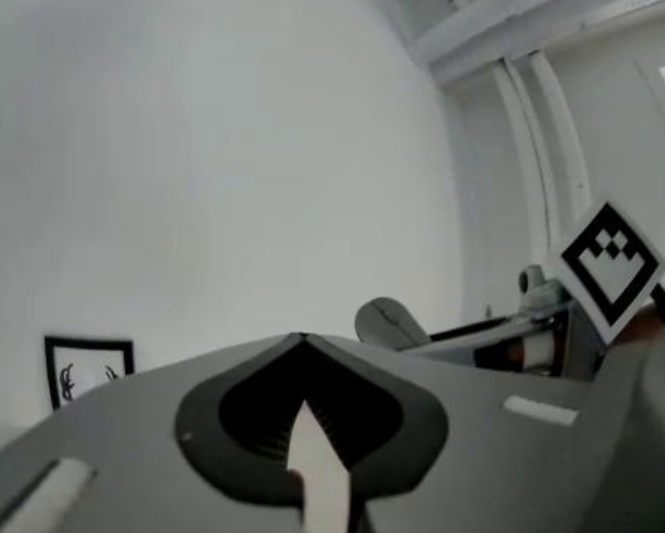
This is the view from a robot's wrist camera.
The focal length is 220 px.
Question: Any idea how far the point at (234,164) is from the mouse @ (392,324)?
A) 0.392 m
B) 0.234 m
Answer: A

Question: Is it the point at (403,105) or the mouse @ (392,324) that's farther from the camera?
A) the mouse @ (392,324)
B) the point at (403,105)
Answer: B

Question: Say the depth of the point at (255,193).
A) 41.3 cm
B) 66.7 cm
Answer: A

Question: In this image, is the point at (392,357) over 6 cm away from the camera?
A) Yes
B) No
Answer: A

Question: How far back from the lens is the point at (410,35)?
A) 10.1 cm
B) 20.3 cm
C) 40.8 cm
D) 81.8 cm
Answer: D

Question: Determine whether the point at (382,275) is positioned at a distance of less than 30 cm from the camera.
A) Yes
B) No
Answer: B

